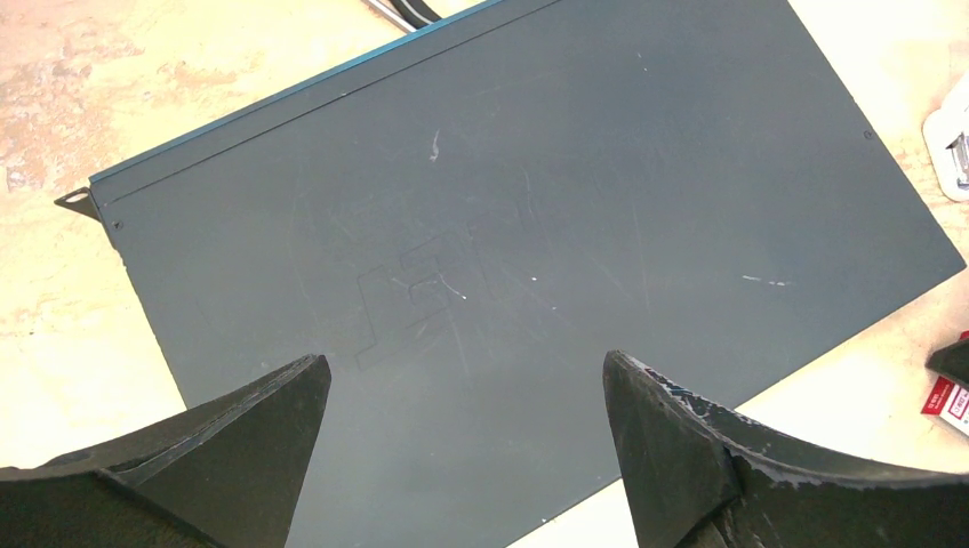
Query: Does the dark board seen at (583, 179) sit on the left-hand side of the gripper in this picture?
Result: no
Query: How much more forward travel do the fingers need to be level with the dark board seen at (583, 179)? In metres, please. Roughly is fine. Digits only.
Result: 0.16
